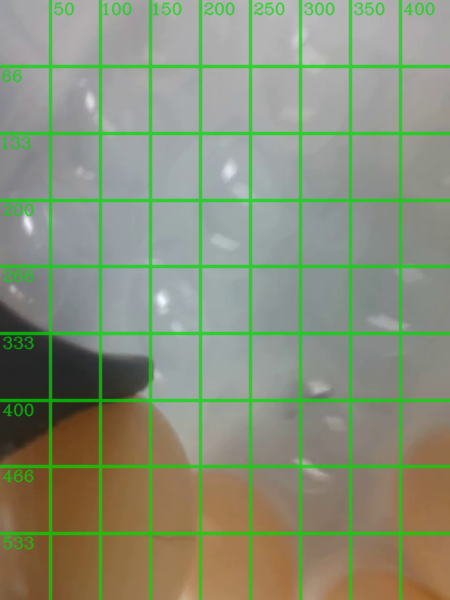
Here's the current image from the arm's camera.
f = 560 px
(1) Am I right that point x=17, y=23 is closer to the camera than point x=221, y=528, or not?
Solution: No
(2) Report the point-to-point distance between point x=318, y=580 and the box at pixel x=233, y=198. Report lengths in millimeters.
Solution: 122 mm
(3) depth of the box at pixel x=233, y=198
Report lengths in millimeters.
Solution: 199 mm
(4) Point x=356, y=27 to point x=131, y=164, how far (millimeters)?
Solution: 93 mm
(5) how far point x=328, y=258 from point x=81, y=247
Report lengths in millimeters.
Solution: 89 mm
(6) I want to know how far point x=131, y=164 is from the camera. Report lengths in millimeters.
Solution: 207 mm
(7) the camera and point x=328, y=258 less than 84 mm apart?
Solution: No
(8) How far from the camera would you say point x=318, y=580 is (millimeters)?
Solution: 156 mm
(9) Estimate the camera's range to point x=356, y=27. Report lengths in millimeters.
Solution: 201 mm
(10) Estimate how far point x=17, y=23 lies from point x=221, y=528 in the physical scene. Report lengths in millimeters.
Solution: 207 mm
